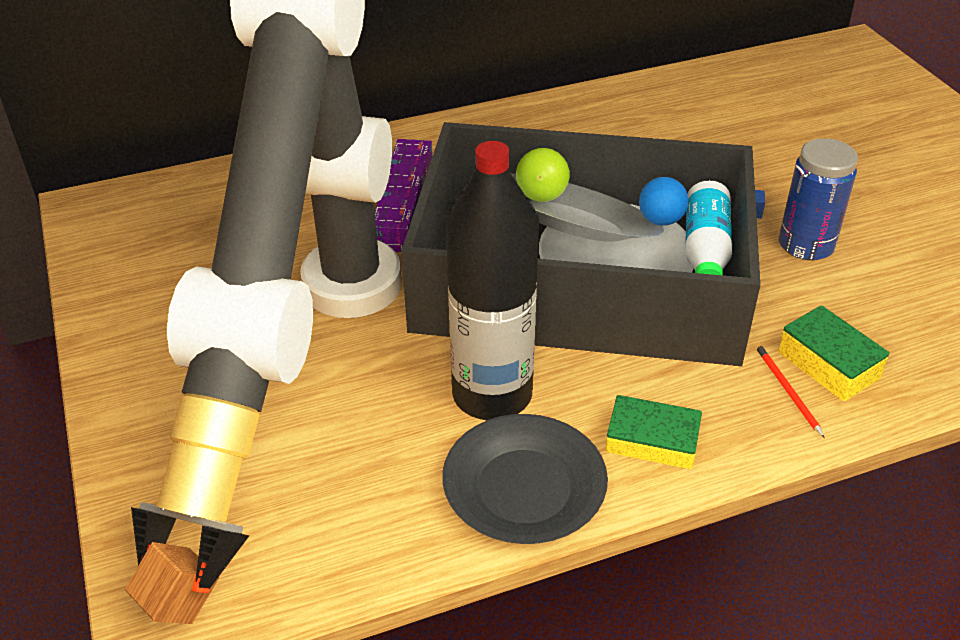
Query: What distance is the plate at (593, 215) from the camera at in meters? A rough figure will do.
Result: 1.3 m
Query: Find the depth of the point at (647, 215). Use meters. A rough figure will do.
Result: 1.2 m
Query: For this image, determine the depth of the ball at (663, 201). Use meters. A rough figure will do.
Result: 1.2 m
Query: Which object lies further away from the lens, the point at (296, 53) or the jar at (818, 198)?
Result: the jar at (818, 198)
